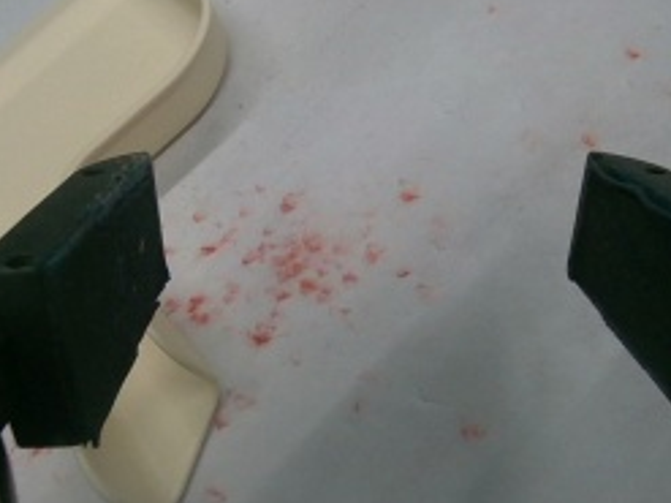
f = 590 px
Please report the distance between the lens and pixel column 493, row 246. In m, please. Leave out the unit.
0.139

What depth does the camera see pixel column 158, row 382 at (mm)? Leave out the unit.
143

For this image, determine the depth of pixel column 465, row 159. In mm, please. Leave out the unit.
150

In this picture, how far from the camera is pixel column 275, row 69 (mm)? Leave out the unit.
182

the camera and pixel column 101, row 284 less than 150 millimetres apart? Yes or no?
yes

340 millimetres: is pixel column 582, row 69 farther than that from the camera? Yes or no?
no

